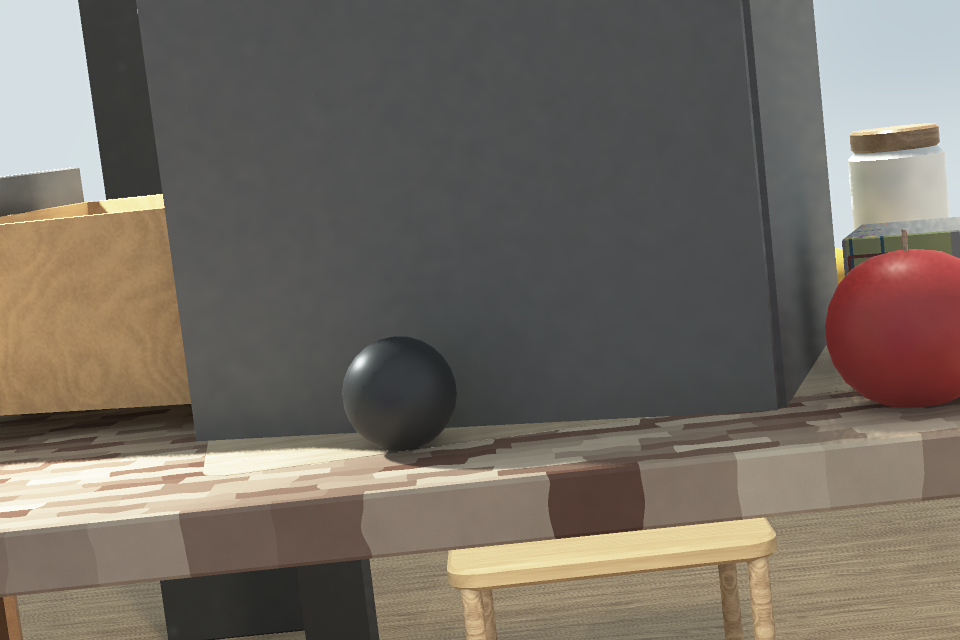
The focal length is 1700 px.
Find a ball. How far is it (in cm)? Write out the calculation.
Location: (399, 393)
Endpoints: (359, 434), (439, 353)
Span in the image = sqrt((439 - 359)^2 + (434 - 353)^2) = 114 px
True span: about 5.6 cm
Depth = focal length * true span / span in the image = 1700 * 5.6 / 114 = 83.5 cm
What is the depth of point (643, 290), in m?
0.853
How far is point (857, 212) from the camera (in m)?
1.217
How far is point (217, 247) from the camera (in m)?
0.920
